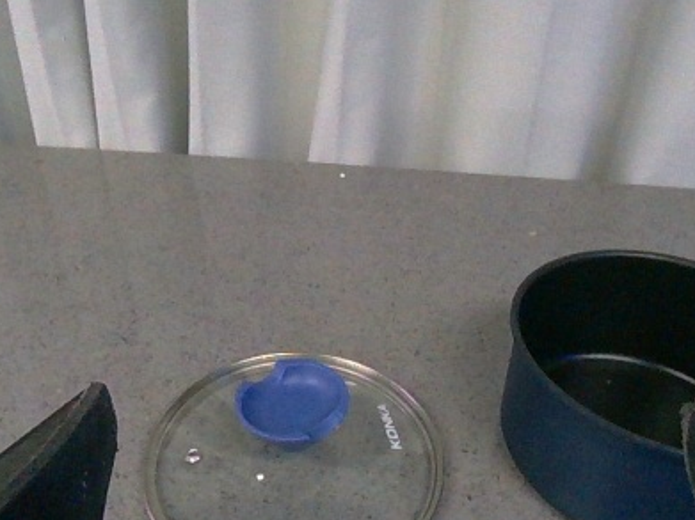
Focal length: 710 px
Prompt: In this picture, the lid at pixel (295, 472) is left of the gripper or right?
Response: left

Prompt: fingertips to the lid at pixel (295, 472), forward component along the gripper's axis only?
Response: 20.8 cm

